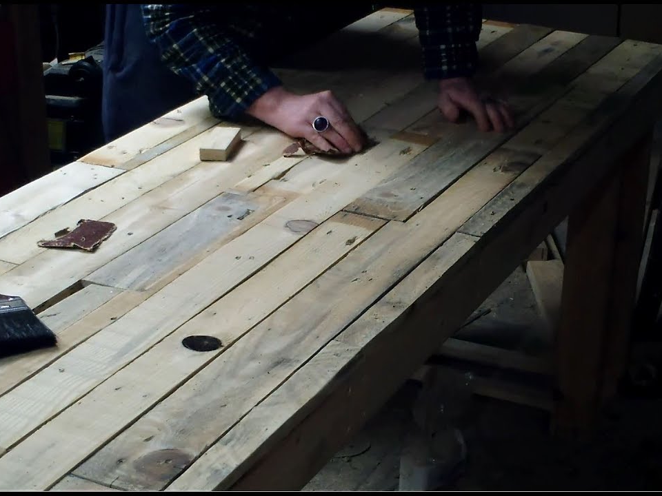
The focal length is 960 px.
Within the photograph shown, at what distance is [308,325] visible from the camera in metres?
1.08

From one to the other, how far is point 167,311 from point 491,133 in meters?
0.78

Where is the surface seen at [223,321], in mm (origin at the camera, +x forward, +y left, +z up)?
(1087, 122, -83)

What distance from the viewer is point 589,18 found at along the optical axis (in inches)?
171

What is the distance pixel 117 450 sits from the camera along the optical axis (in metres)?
0.87

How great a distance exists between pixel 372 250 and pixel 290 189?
0.81ft

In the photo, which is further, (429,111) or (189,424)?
(429,111)

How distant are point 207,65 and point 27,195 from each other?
0.43 meters

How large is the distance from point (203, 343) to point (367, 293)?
0.72 feet

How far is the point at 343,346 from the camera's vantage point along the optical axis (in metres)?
1.04

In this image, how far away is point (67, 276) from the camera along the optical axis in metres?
1.19

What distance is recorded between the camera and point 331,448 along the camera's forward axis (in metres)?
1.02

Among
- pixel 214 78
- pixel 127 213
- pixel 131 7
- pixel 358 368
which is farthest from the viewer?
pixel 131 7

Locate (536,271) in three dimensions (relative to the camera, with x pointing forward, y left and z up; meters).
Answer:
(2.82, -0.61, -0.07)

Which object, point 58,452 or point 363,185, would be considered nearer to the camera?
point 58,452

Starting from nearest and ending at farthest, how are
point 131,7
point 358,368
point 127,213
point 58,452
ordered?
1. point 58,452
2. point 358,368
3. point 127,213
4. point 131,7

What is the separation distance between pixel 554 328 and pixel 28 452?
204 cm

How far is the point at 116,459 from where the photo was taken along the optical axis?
0.86 m

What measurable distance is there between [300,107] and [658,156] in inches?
98.0

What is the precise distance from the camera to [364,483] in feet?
7.35

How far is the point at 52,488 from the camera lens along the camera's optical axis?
2.70ft

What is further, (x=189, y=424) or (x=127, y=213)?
(x=127, y=213)

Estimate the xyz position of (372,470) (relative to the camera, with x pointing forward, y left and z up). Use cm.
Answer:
(228, -10, -53)
